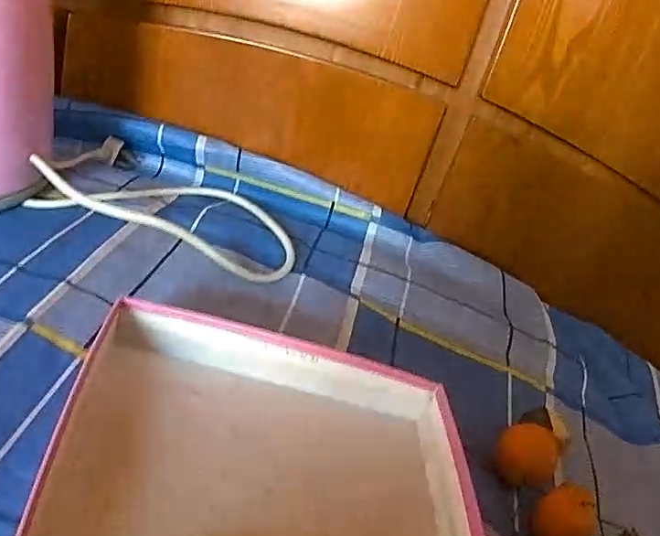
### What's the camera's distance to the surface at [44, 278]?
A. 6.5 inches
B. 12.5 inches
B. 12.5 inches

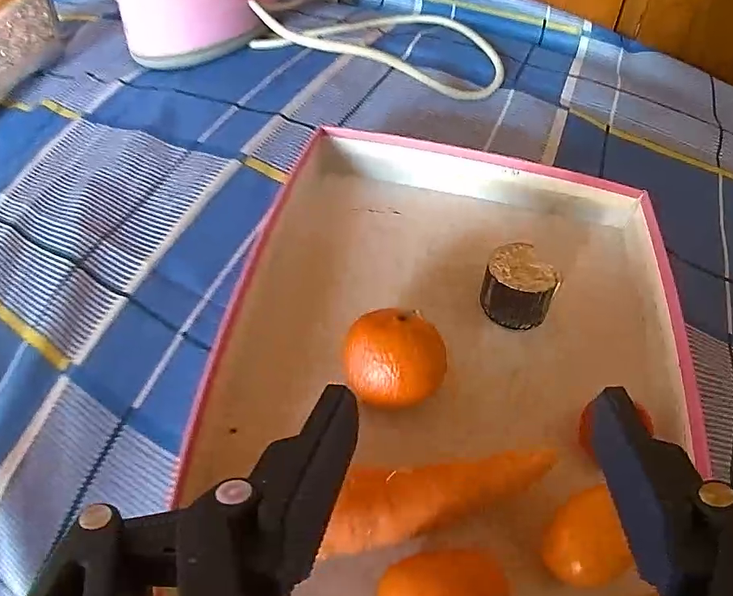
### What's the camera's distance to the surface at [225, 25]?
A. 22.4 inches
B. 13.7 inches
B. 13.7 inches

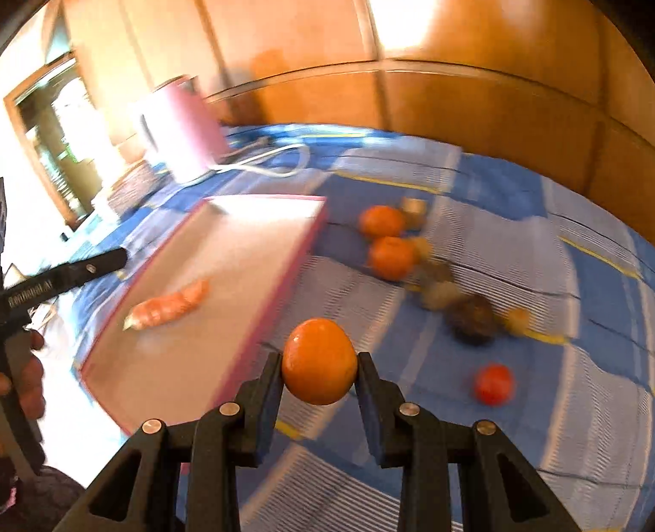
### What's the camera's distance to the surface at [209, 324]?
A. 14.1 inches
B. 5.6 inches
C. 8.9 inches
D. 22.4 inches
C. 8.9 inches

